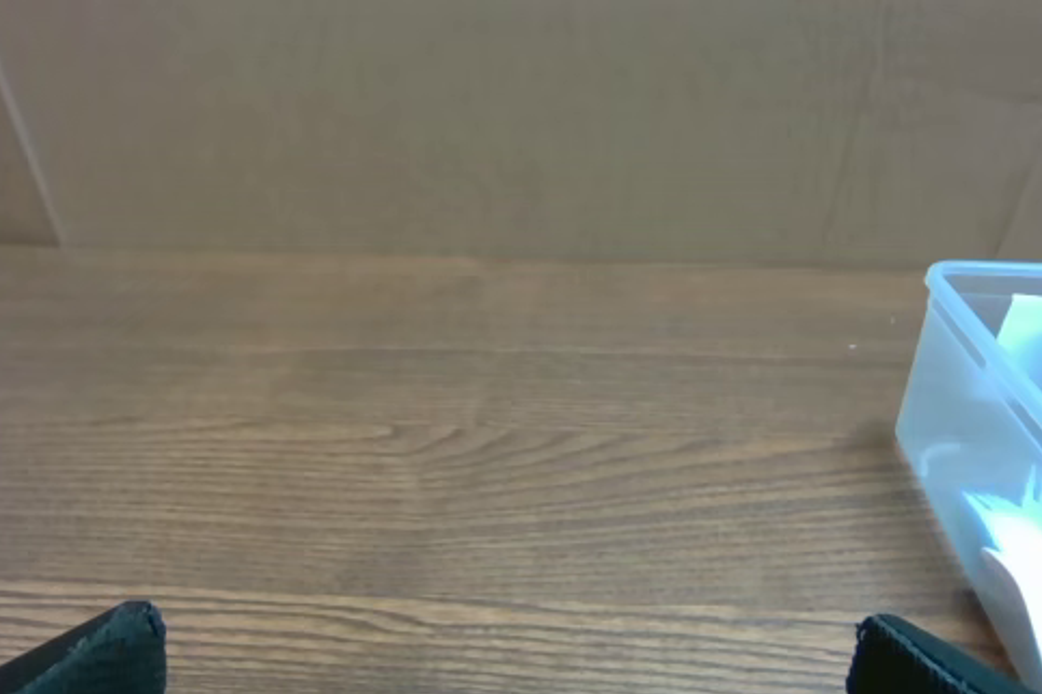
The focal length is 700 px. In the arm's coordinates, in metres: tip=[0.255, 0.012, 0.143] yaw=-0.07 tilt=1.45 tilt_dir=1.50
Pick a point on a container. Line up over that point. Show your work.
Container: at (997, 449)
Where the gripper would land: below the image
Gap right in the image: about 0.195 m
Gap up in the image: about 0.160 m
Image right, in the arm's axes = (cos(yaw), sin(yaw)) = (cos(-0.07), sin(-0.07)) = (0.998, -0.070)
Image up, in the arm's axes = (-sin(yaw), cos(yaw)) = (0.070, 0.998)
Move = gap right * image right + gap up * image up = 0.195 * (0.998, -0.070) + 0.160 * (0.070, 0.998) = (0.206, 0.146) m
Target = tip + move = (0.255, 0.012) + (0.206, 0.146) = (0.461, 0.158) m
Length of the move = sqrt(0.206^2 + 0.146^2) = 0.252 m
Lined up already (within 0.02 m)? 0.252 >= 0.02, so no
